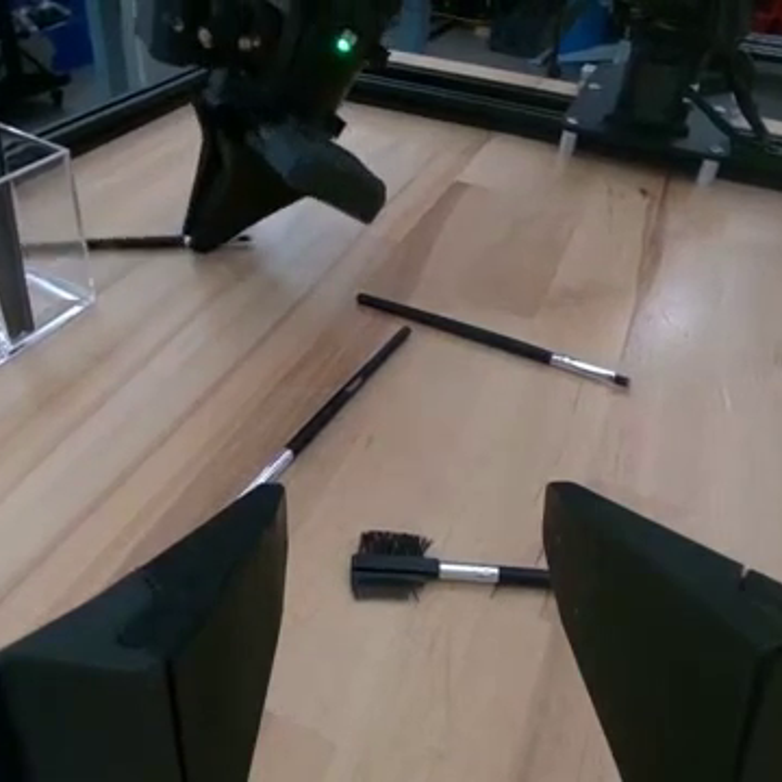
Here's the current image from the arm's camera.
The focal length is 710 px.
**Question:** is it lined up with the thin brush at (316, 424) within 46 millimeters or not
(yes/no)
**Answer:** No

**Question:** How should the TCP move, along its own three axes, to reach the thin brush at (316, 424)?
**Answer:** Left: 28 millimeters, down: 56 millimeters and forward: 178 millimeters

